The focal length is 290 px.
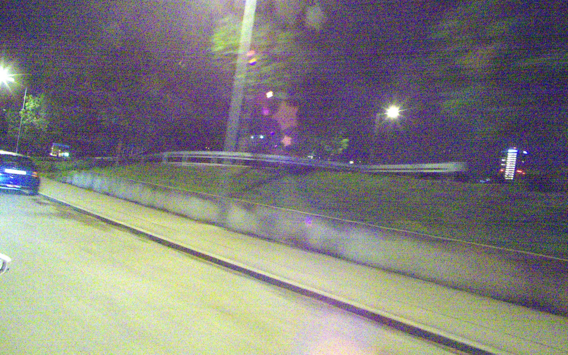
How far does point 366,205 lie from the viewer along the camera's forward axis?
810cm

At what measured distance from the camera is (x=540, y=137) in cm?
851

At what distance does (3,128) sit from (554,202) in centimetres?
6136

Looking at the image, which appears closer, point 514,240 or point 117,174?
point 514,240

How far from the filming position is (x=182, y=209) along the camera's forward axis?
34.6 feet

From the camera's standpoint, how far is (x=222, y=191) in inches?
404

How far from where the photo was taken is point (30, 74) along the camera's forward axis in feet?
151

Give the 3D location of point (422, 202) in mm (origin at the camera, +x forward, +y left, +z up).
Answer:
(7959, -3747, -447)

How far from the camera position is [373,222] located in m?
6.89

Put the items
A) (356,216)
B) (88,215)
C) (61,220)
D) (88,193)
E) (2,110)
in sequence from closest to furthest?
1. (356,216)
2. (61,220)
3. (88,215)
4. (88,193)
5. (2,110)

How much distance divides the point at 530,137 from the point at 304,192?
22.9 ft

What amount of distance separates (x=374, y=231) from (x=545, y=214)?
349 cm

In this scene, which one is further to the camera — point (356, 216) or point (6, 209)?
point (6, 209)

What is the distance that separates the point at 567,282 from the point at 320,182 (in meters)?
6.88

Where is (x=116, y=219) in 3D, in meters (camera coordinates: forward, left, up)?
(8.56, 4.96, -0.95)

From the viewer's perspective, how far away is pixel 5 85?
4485 cm

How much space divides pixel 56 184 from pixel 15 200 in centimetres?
754

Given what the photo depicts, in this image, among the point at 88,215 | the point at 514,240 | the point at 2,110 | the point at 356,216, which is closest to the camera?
the point at 514,240

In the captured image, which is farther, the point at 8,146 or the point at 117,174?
the point at 8,146

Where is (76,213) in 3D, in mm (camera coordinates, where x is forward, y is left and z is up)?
(9224, 6605, -862)

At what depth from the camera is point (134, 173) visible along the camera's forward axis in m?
14.5

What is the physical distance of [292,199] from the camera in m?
8.83

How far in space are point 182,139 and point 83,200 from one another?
89.3 feet
